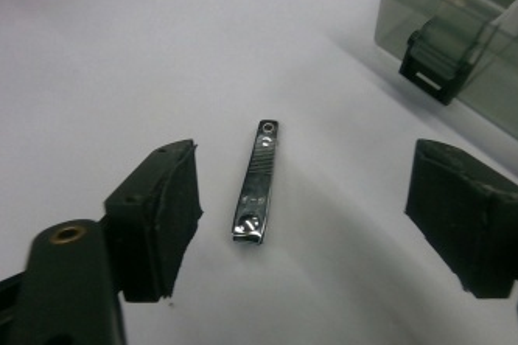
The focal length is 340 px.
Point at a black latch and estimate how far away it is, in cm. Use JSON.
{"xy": [430, 67], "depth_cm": 13.8}
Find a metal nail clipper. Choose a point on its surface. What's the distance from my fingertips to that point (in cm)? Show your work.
Where the fingertips would meet: at (306, 188), depth ≈ 11.2 cm
Metal nail clipper: at (257, 182), depth ≈ 14.0 cm
Ahead = object depth - fingertip depth = 14.0 - 11.2 = 2.8 cm
Right of the fingertips ≈ -1.8 cm
Down from the fingertips ≈ -0.1 cm
Distance = √(ahead² + right² + down²) = √(2.8² + (-1.8)² + (-0.1)²) = 3.3 cm
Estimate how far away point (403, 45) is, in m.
0.153
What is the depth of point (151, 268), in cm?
7.1
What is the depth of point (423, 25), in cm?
13.0
